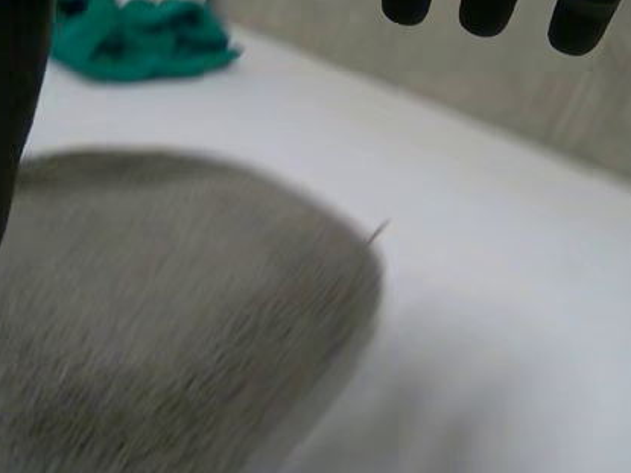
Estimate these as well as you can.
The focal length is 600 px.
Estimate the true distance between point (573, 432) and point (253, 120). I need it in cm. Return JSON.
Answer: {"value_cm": 37.1}
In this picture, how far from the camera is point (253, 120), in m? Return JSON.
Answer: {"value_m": 0.536}
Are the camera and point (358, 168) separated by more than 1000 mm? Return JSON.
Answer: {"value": false}
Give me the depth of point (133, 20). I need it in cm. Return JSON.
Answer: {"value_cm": 55.7}
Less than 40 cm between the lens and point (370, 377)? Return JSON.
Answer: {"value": true}
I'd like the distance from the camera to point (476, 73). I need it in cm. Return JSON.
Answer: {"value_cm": 69.0}
